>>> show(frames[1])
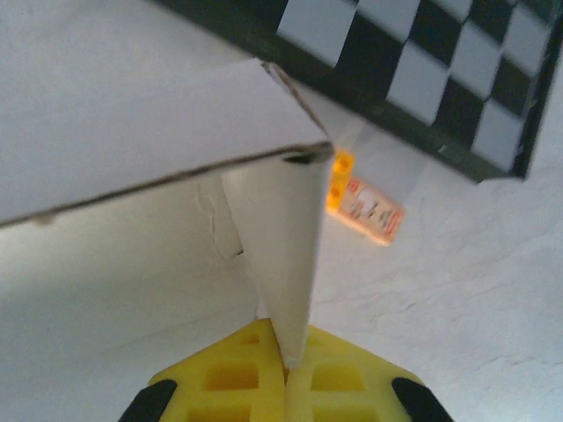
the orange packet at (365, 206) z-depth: 24.3 centimetres.
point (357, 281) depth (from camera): 25.9 centimetres.
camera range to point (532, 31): 26.4 centimetres.
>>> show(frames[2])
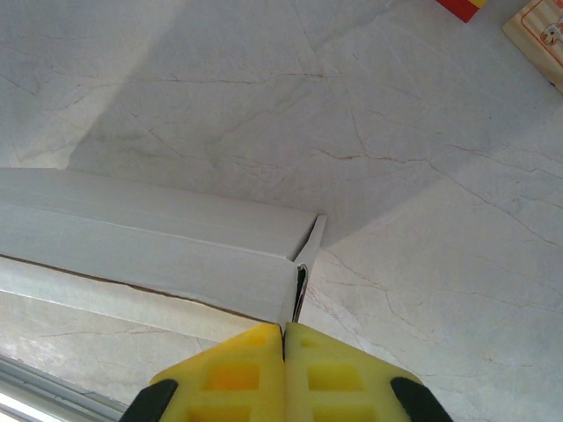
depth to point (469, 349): 22.0 centimetres.
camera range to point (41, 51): 24.9 centimetres.
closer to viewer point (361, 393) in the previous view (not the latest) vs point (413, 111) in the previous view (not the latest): Point (361, 393) in the previous view (not the latest).
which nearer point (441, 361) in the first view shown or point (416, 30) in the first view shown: Point (416, 30) in the first view shown.
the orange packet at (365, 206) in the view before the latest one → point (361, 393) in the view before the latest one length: 19.2 centimetres.
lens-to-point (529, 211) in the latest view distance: 20.4 centimetres.
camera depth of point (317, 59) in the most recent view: 21.5 centimetres.
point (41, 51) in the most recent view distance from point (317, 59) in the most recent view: 20.0 centimetres.
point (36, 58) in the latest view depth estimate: 25.0 centimetres.
